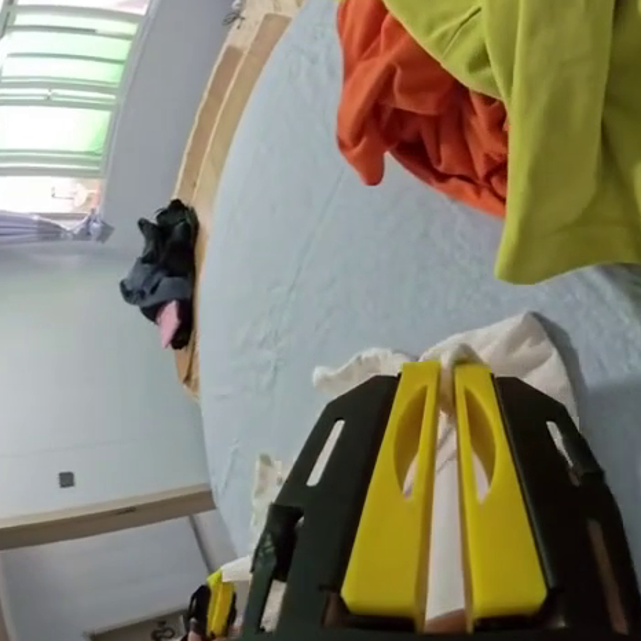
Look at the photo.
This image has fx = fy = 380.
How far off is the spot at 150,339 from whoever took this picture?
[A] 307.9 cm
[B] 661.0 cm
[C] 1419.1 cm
A
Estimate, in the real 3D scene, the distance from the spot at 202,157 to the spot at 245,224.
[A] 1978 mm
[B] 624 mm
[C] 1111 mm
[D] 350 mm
A
